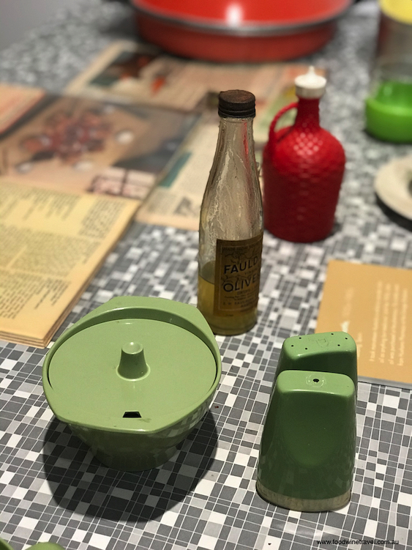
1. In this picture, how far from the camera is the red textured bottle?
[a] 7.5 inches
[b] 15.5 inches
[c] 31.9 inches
c
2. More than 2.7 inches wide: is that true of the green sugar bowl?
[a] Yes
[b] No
a
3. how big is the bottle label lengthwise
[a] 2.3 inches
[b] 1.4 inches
a
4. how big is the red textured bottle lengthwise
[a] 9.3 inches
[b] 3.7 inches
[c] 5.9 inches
c
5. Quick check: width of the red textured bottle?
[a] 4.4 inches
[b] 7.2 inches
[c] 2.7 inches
c
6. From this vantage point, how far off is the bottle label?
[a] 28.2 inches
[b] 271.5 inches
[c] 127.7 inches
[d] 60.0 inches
a
